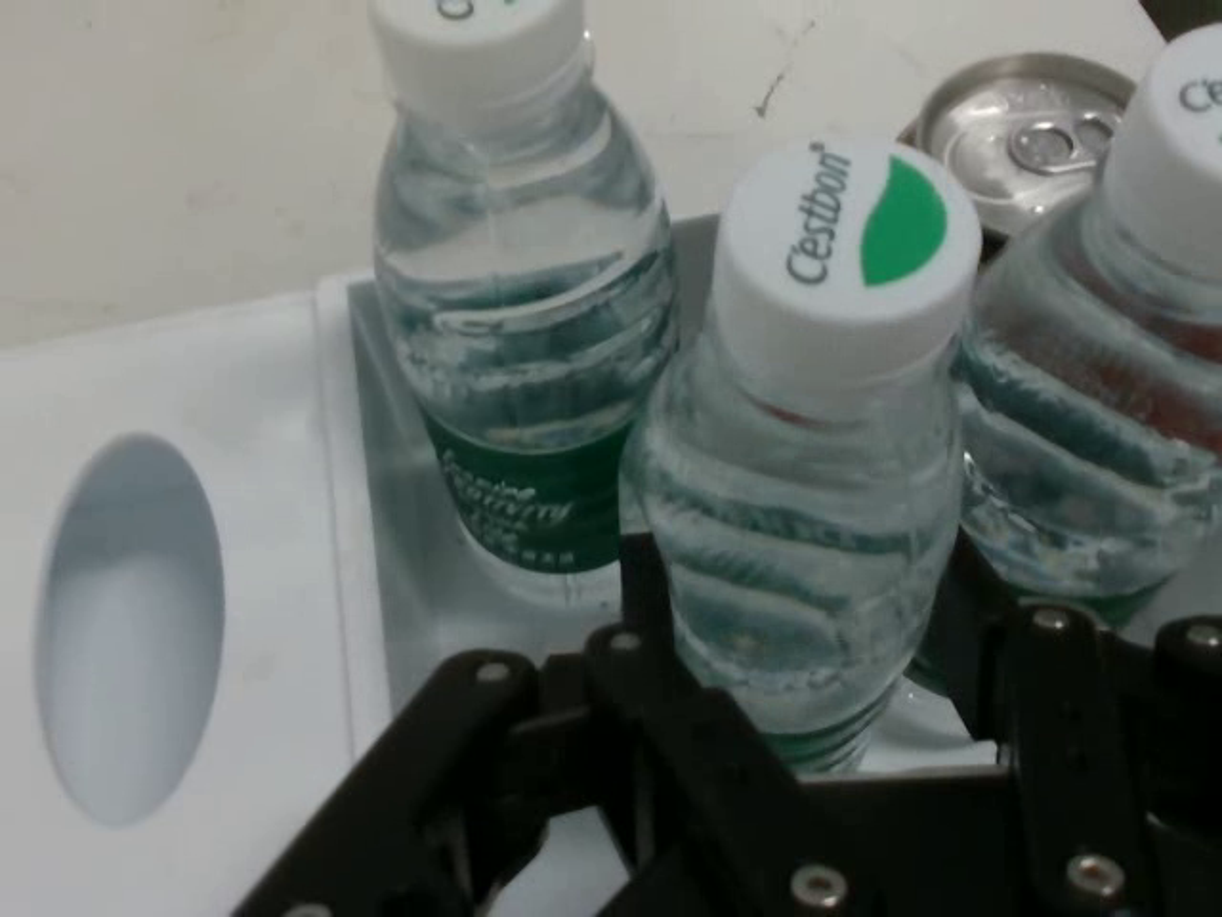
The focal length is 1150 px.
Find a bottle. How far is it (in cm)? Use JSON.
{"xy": [524, 258], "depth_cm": 19.6}
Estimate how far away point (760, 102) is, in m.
0.42
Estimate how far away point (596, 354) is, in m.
0.21
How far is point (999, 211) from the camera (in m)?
0.24
